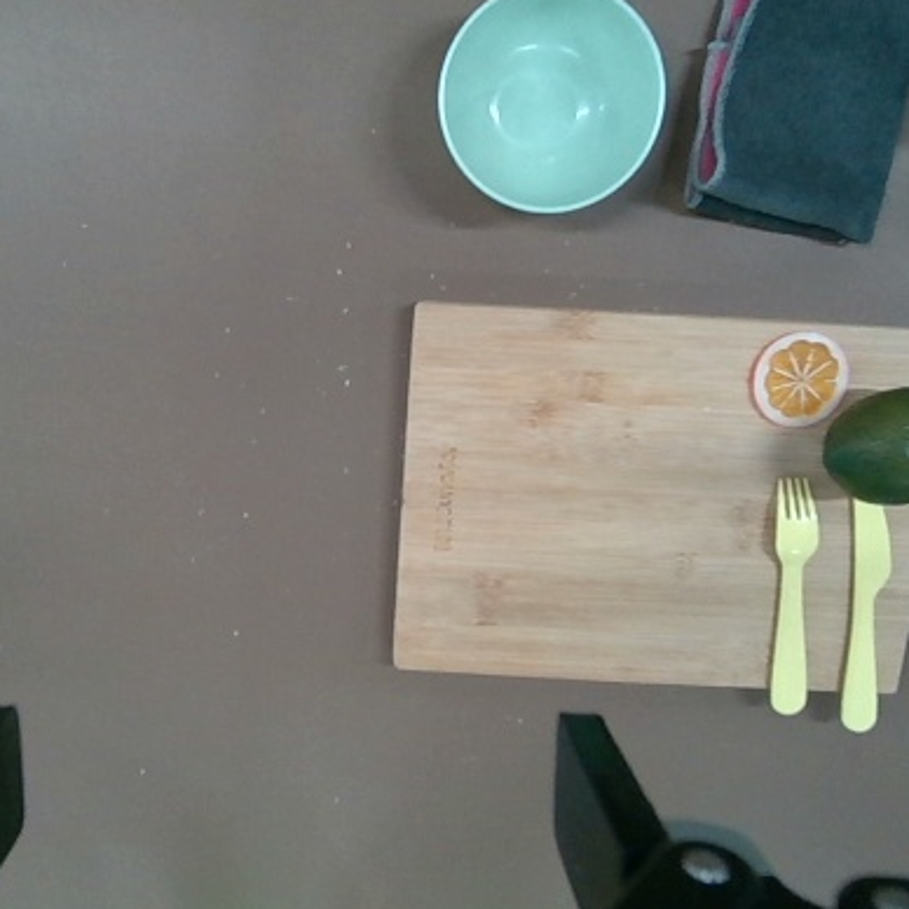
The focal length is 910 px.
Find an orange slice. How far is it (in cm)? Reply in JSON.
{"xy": [802, 371], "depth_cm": 53.7}
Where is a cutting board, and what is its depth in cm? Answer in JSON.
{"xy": [593, 460], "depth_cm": 55.6}
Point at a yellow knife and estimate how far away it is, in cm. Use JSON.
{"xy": [870, 518], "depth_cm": 55.3}
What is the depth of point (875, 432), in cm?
50.1
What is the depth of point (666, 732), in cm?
60.6
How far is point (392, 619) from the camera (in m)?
0.60
